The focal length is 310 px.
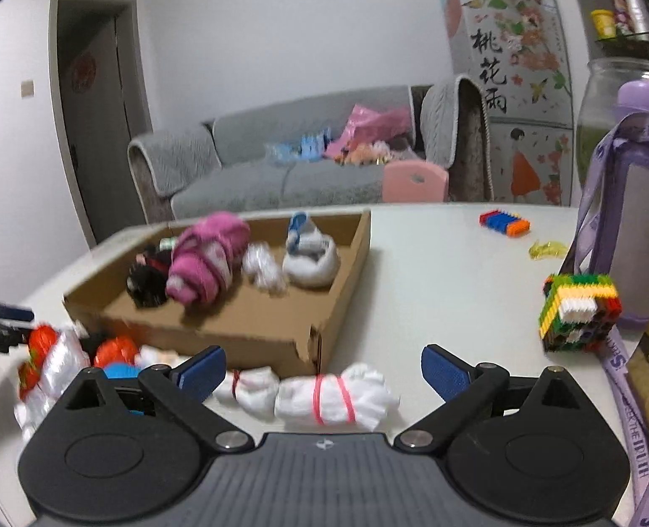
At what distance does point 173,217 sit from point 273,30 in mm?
1212

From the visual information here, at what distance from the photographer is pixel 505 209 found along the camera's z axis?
0.44m

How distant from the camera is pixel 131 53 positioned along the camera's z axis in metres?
1.48

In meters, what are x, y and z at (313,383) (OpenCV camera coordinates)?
(-0.006, 0.068, 0.171)

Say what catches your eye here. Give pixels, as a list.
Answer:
- cardboard box (343, 258)

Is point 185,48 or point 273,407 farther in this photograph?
point 185,48

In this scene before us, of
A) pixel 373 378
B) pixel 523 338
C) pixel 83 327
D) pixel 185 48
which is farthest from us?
pixel 185 48

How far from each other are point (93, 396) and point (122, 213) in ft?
8.22

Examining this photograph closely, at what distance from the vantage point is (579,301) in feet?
0.49

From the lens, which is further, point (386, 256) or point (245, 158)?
point (245, 158)

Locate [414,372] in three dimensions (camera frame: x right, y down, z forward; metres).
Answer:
(0.061, 0.073, 0.195)

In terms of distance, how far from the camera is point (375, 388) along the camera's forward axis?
0.16m

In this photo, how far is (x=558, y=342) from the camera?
0.554ft

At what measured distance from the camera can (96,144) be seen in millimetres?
1787

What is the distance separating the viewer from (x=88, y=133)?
68.68 inches

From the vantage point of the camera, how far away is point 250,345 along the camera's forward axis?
0.18 metres

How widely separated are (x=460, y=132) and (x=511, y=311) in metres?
0.91

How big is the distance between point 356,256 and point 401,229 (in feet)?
0.57
